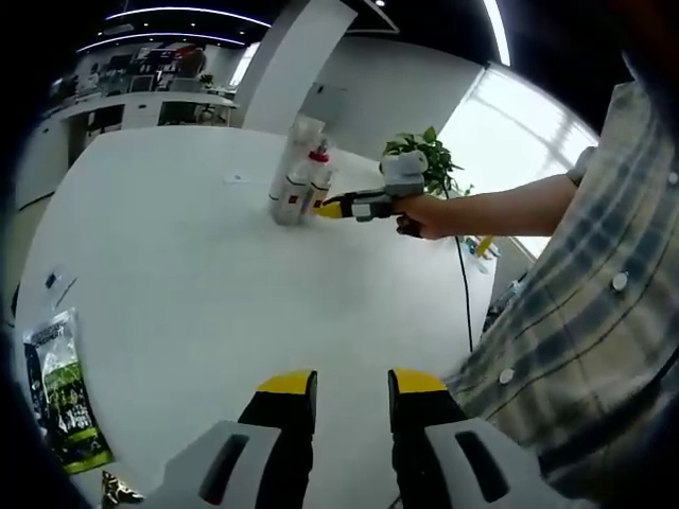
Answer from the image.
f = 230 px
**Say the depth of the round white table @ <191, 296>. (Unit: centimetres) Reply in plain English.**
Measured from the camera, the round white table @ <191, 296> is 19.6 centimetres away.

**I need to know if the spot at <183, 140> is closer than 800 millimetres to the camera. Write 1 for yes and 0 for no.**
1

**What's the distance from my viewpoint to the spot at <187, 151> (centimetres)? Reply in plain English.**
Along the camera's viewing axis, the spot at <187, 151> is 42.4 centimetres out.

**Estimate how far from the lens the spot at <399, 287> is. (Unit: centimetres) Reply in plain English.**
Along the camera's viewing axis, the spot at <399, 287> is 39.6 centimetres out.

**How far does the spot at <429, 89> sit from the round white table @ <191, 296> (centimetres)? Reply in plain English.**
The 3D distance between the round white table @ <191, 296> and the spot at <429, 89> comes to 297.9 centimetres.

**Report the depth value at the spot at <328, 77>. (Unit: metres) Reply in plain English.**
The spot at <328, 77> lies at roughly 2.511 metres from the camera.

